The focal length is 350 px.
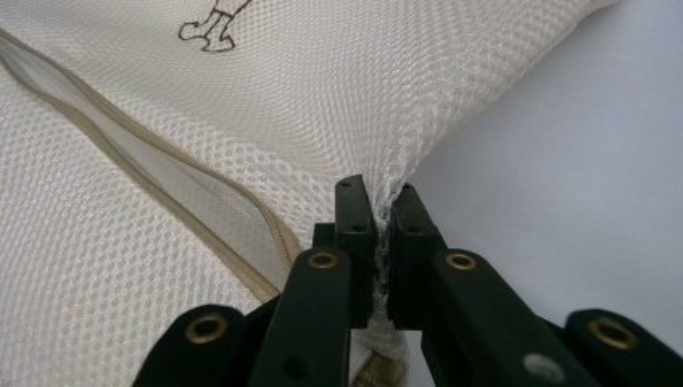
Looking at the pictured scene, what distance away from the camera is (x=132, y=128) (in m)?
0.168

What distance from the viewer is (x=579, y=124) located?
0.535 feet

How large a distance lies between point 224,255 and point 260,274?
0.017 metres

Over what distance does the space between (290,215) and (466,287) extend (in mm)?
72

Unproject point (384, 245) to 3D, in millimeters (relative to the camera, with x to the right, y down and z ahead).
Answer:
(12, 14, 92)

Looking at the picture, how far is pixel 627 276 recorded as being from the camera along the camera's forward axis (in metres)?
0.134

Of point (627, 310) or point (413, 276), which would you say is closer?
point (413, 276)

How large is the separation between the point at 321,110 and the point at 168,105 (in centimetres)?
7.6

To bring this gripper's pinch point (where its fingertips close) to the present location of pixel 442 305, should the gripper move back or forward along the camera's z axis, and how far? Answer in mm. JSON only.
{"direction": "back", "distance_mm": 45}

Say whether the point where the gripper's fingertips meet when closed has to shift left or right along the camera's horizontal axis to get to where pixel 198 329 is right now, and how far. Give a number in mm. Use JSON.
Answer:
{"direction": "left", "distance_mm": 34}

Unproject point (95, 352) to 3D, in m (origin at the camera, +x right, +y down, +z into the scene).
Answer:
(-0.074, 0.048, 0.105)

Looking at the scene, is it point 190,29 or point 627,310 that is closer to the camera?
point 627,310

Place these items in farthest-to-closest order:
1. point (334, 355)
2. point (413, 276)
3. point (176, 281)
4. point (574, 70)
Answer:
point (574, 70), point (176, 281), point (413, 276), point (334, 355)

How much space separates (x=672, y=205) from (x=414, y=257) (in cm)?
13.3

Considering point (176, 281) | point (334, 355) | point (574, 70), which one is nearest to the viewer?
point (334, 355)

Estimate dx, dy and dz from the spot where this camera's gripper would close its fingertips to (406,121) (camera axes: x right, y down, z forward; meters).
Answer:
(0.013, -0.033, 0.006)

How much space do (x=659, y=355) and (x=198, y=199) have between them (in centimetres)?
14.6

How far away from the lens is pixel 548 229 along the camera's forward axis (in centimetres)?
14.8

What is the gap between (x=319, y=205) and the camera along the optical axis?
121mm

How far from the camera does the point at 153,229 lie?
14.2cm

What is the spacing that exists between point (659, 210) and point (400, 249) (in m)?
0.131

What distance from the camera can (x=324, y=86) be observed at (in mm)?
175

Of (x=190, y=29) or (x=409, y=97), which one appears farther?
(x=190, y=29)

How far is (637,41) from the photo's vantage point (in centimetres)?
17.5

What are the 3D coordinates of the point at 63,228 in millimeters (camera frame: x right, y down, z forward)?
(-119, 14, 149)

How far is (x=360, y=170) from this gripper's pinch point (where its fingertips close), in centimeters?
2.4

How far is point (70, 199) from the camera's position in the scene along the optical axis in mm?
160
